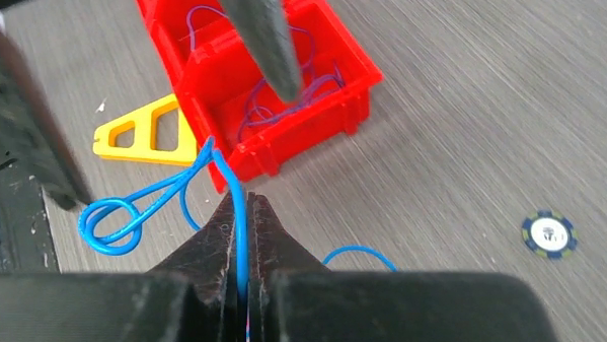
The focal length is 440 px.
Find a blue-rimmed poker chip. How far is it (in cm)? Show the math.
Pixel: (548, 231)
Opposite edges: (539, 255), (559, 215)
Apparent size = √((559 − 539)² + (255 − 215)²) = 45 px
Physical size ≈ 3.9 cm
Depth = focal length × physical size / apparent size = 440 × 3.9 / 45 = 38.1 cm
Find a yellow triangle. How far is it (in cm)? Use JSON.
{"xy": [140, 120], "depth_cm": 50.1}
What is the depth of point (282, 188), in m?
0.44
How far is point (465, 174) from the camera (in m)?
0.40
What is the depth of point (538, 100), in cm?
41.5
